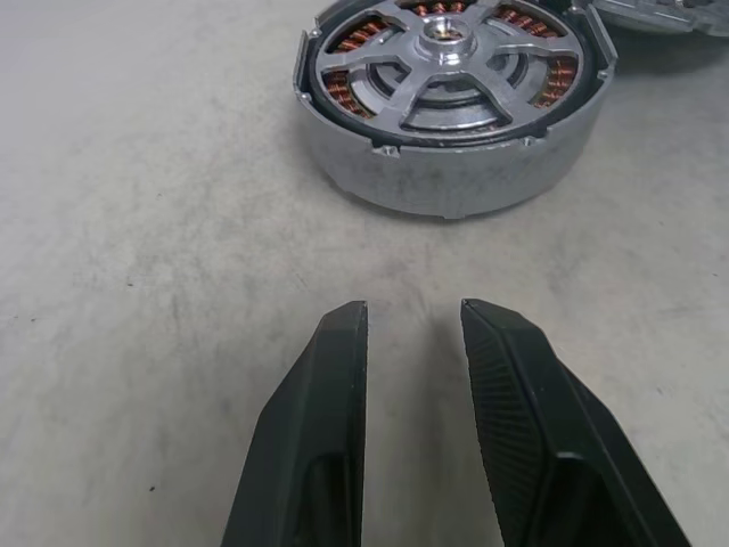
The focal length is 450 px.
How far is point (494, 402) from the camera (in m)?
0.07
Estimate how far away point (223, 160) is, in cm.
14.1
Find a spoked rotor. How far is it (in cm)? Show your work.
Position in the image: (449, 51)
Edge pixels: (305, 109), (599, 109)
Span in pixels = 599 - 305 = 294 px
Physical span: about 6.8 cm
Depth = focal length * physical span / span in pixels = 450 * 6.8 / 294 = 10.4 cm
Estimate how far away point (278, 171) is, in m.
0.14
